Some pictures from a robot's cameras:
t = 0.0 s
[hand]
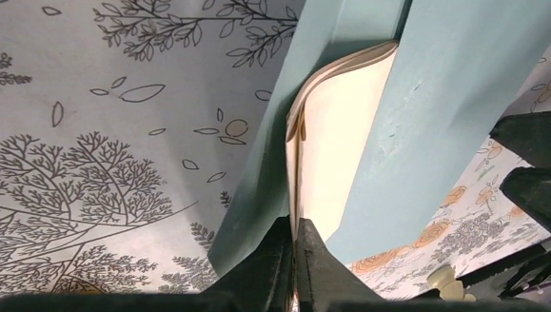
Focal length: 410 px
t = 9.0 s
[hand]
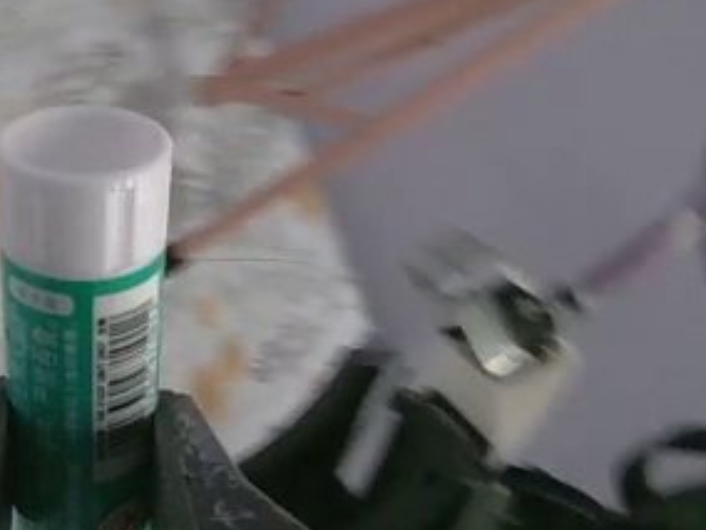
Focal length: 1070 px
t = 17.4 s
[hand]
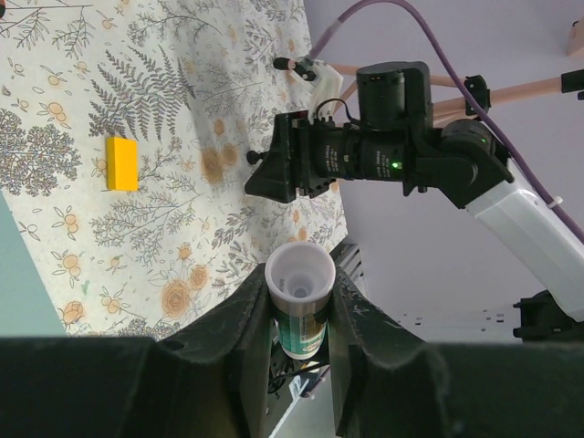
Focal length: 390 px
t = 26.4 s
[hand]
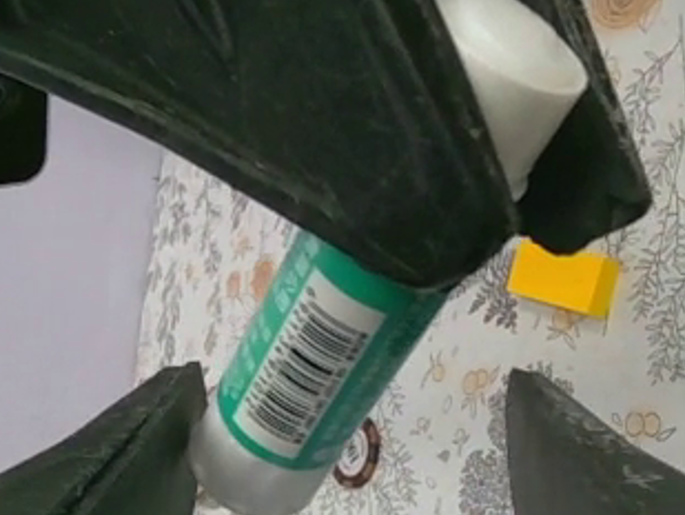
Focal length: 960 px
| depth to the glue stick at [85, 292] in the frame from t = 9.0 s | 113 mm |
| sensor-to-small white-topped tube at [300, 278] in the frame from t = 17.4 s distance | 117 mm |
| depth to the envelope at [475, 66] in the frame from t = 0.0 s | 155 mm |
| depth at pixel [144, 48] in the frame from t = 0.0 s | 101 mm |
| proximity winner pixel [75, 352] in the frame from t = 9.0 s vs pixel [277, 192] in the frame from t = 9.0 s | Pixel [75, 352] in the frame from t = 9.0 s |
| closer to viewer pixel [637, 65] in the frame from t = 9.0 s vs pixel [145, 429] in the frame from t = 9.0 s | Pixel [145, 429] in the frame from t = 9.0 s |
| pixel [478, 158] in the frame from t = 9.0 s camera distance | 850 mm |
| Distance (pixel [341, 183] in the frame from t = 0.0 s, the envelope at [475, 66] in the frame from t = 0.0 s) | 69 mm |
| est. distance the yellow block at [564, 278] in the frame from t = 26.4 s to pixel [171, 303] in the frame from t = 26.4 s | 394 mm |
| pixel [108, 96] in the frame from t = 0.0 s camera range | 106 mm |
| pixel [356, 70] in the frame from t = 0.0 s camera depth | 127 mm |
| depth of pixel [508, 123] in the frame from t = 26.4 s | 92 mm |
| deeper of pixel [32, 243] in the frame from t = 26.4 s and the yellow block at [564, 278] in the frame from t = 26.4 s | Pixel [32, 243] in the frame from t = 26.4 s |
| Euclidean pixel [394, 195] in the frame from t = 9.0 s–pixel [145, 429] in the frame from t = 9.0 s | 763 mm |
